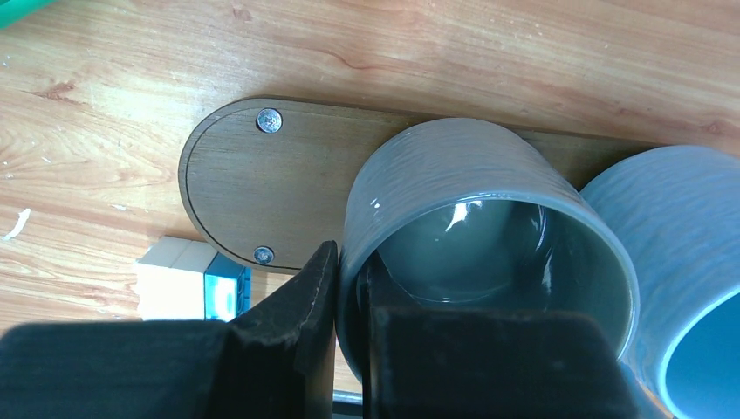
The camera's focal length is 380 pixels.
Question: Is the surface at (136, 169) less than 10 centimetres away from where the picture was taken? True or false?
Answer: false

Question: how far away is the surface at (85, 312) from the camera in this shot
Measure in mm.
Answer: Looks like 270 millimetres.

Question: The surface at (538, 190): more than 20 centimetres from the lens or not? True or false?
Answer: false

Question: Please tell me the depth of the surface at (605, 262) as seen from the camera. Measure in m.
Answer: Roughly 0.118 metres.

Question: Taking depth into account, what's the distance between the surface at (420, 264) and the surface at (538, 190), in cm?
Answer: They're about 7.6 centimetres apart.

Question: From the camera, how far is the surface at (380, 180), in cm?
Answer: Maybe 13.5 centimetres.

